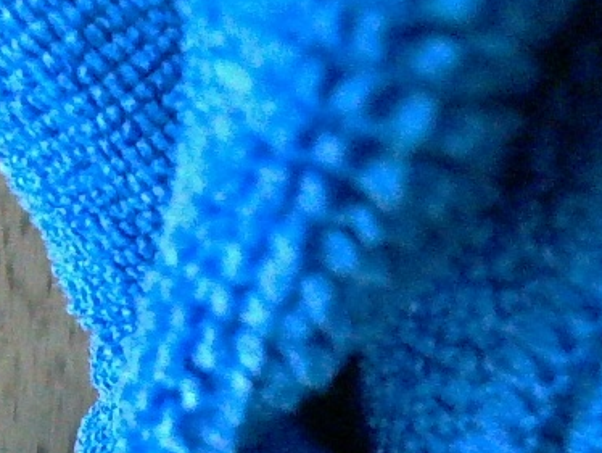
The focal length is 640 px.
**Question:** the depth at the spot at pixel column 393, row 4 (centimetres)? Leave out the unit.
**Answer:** 4.2

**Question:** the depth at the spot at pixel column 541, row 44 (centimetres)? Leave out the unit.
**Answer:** 4.8

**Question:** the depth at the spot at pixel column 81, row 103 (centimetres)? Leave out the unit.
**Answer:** 6.9

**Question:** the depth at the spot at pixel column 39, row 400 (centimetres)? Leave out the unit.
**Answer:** 10.6

